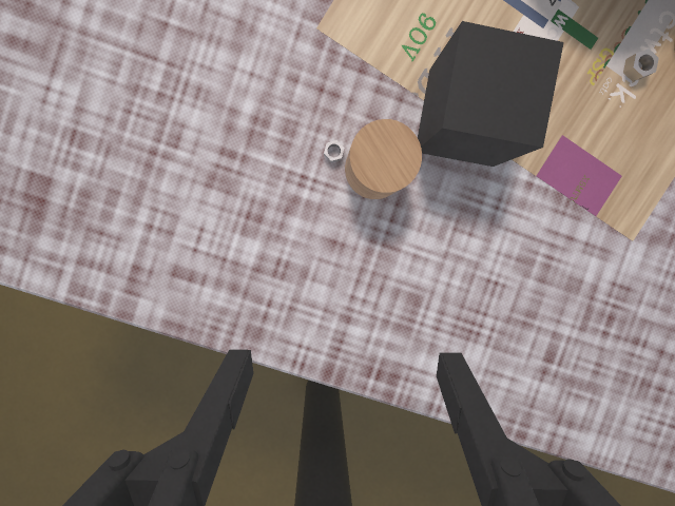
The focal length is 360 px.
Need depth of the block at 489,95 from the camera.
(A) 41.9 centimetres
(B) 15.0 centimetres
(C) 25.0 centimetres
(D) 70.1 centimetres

B

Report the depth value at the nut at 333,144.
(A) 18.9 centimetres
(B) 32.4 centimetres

A

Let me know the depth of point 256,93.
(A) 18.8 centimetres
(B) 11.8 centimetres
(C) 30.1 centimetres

A

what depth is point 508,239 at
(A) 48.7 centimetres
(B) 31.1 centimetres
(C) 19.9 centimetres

C

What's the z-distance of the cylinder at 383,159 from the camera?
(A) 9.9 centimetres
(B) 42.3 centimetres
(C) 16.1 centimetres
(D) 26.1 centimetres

C

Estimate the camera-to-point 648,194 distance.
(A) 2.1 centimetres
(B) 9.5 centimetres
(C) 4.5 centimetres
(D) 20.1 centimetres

D

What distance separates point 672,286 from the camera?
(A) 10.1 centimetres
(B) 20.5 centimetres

B

